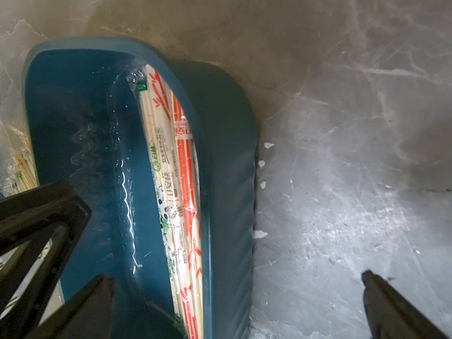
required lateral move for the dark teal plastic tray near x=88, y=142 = left
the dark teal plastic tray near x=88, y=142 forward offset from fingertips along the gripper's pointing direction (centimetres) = 13
